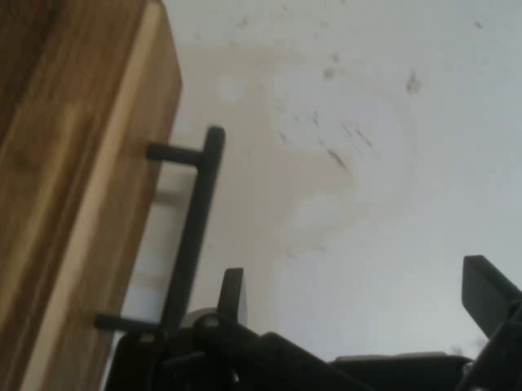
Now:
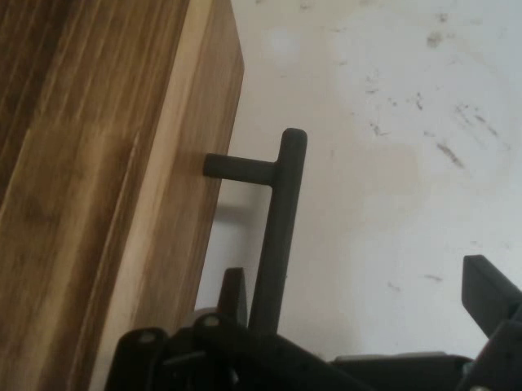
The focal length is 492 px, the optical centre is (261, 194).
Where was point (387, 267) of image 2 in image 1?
[286, 238]
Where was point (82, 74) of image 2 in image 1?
[60, 72]
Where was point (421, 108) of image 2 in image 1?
[317, 123]
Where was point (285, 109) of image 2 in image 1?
[214, 119]
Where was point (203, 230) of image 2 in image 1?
[144, 204]
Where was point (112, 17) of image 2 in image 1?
[84, 34]
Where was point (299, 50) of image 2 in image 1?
[227, 75]
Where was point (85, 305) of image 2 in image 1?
[56, 225]
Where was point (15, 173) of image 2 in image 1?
[8, 136]
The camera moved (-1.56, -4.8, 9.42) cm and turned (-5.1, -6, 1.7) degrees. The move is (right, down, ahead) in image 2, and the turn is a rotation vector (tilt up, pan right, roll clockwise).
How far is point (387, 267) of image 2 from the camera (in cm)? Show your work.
Same point in image 1: (286, 238)
Lens distortion: small
With the camera's turn undone = (286, 238) rotated by (5.1, 6, -1.7) degrees = (339, 193)
Parallax in y = 193 - 267 = -74 px
Pixels from centre = 193 - 194 = -1 px
Depth = (focal length · move down - pixels from centre · move ahead) / parallax = (492 · (-4.8) - (-1) · 9.42) / (-74) = (-2361.6 - (-9.42)) / (-74) = -2352.18 / (-74) = 31.8 cm
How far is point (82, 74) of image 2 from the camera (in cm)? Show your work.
Same point in image 1: (60, 72)
Lens distortion: small
With the camera's turn undone = (60, 72) rotated by (5.1, 6, -1.7) degrees = (110, 35)
Parallax in y = 35 - 74 = -39 px
Pixels from centre = 35 - 194 = -159 px
Depth = (focal length · move down - pixels from centre · move ahead) / parallax = (492 · (-4.8) - (-159) · 9.42) / (-39) = (-2361.6 - (-1497.78)) / (-39) = -863.82 / (-39) = 22.1 cm
